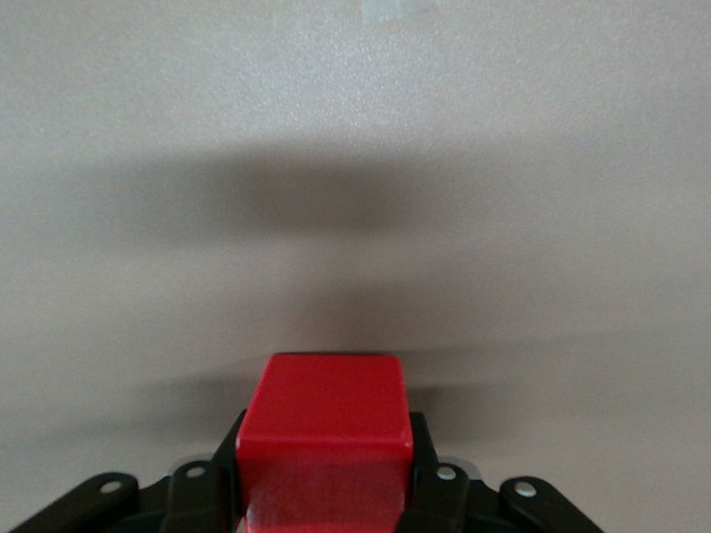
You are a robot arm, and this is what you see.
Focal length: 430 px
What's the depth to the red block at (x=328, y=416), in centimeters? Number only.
12.7
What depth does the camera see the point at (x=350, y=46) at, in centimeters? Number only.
12.8
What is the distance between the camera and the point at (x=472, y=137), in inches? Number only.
5.4
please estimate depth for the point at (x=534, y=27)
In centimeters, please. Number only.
12.9
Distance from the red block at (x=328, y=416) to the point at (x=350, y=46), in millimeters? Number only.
111
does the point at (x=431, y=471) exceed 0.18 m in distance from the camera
no
